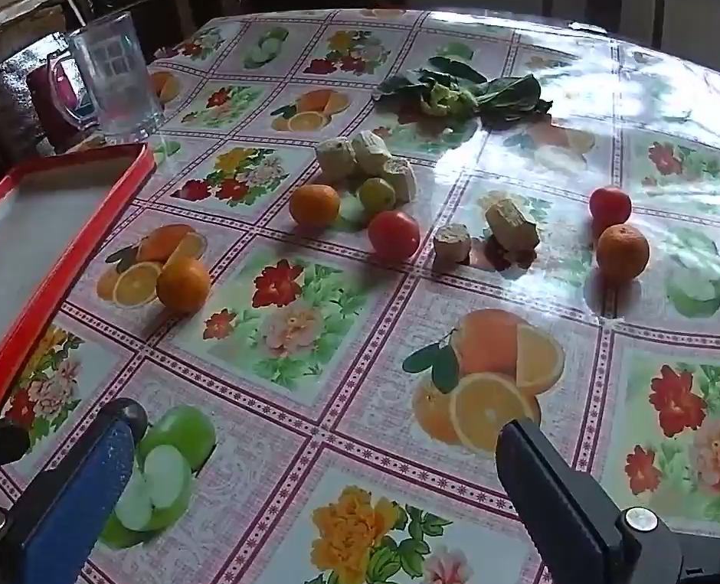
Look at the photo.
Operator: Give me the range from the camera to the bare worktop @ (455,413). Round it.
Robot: I'd estimate 22 cm.
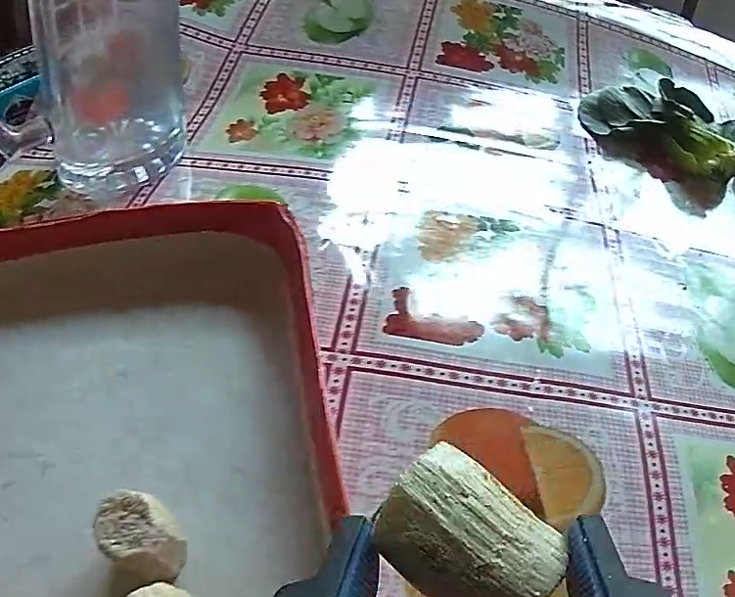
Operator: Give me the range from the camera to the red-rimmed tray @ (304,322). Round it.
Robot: I'd estimate 21 cm.
